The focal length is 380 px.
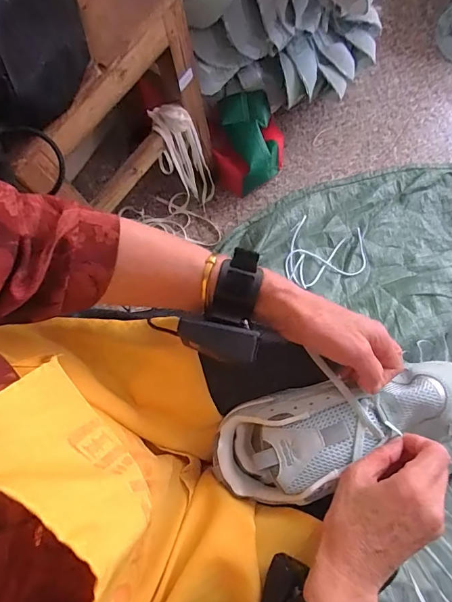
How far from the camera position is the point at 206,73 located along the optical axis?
773mm

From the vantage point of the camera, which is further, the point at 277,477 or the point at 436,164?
the point at 436,164

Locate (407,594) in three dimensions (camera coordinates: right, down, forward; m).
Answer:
(0.284, 0.460, 0.534)

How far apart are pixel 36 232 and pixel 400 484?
324mm

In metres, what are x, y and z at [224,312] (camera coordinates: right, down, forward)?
(0.001, 0.012, 0.323)

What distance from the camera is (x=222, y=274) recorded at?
30.7 centimetres

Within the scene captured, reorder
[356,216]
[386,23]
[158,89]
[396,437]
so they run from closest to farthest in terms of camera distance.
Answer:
[396,437] → [158,89] → [356,216] → [386,23]

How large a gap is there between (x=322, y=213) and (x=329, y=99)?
0.953ft

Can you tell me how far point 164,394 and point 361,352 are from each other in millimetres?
190

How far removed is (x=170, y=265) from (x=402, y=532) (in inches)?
10.58

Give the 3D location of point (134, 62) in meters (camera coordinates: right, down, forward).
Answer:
(-0.110, -0.295, 0.526)

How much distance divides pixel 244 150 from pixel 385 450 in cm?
71.4

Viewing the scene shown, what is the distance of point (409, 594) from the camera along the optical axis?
53.4 centimetres

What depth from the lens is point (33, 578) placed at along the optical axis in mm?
224

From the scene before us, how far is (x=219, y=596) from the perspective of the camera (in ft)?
1.06

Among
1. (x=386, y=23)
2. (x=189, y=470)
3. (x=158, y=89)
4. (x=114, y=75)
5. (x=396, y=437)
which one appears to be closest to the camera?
(x=396, y=437)

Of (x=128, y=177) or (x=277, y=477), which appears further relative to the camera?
(x=128, y=177)

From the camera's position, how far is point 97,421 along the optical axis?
0.969 ft

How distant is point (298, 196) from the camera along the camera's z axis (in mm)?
887

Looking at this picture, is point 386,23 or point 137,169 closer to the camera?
point 137,169

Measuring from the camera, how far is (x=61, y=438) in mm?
259

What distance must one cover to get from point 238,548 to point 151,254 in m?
0.26

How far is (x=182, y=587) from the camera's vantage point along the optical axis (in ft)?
1.05
